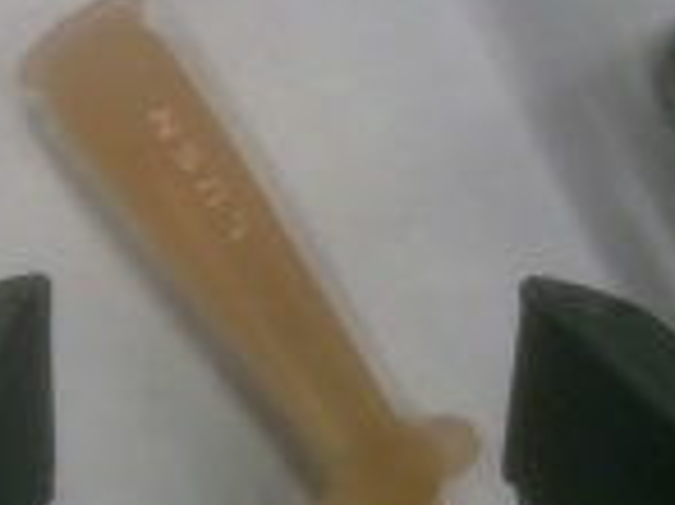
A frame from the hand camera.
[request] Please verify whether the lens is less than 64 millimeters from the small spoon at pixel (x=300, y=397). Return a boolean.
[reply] False
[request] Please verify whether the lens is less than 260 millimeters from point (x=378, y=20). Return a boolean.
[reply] True
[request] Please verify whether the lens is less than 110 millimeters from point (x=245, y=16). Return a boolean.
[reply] False
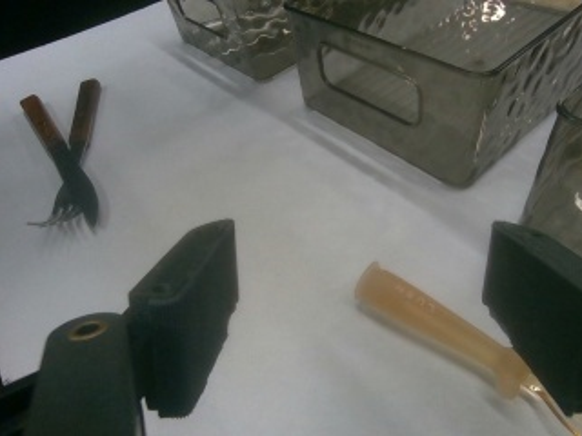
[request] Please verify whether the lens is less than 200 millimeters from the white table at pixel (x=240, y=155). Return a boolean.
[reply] False
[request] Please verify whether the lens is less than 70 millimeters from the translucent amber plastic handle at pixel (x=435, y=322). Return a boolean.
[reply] False
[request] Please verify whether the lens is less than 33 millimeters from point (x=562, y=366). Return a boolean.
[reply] False
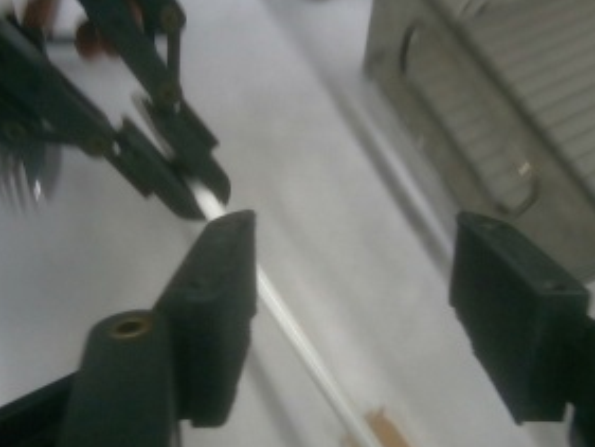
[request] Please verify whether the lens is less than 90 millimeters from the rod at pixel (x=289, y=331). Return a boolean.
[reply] False
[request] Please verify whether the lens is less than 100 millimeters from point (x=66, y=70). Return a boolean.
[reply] False
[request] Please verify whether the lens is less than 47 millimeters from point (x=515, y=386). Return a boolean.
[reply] False
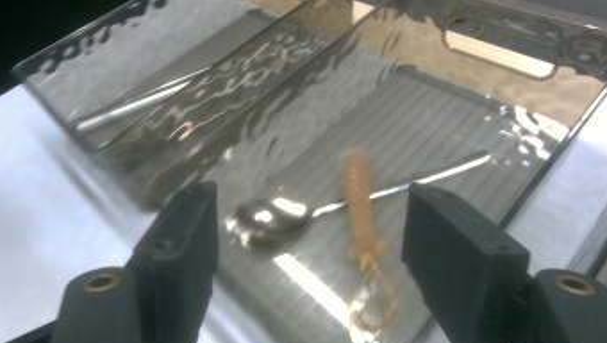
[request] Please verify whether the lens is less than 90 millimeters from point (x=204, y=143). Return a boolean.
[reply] False
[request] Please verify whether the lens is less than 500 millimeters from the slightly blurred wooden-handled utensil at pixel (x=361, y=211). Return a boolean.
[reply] True
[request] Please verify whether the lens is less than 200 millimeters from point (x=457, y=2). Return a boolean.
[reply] False
